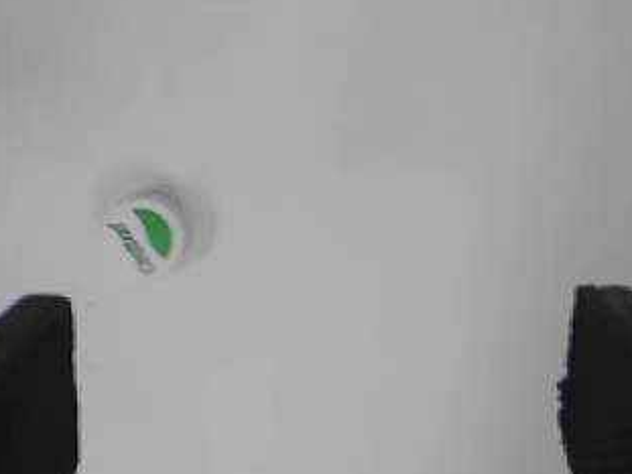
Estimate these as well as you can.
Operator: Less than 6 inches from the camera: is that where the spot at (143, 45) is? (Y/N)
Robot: N.
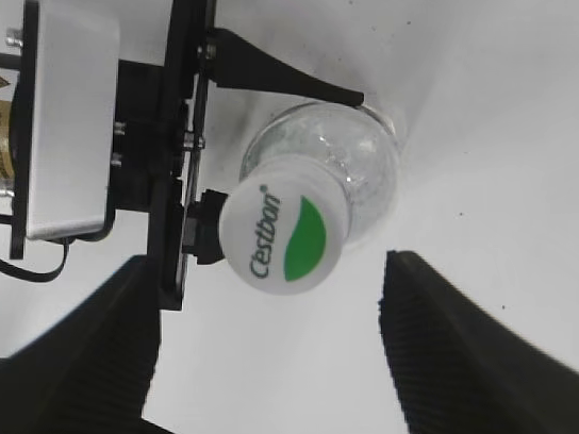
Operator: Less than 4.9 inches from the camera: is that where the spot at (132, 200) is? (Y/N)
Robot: N.
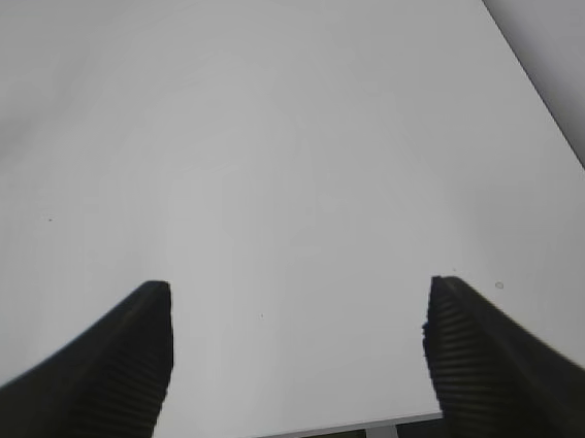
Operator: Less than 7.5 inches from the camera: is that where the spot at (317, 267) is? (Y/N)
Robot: N.
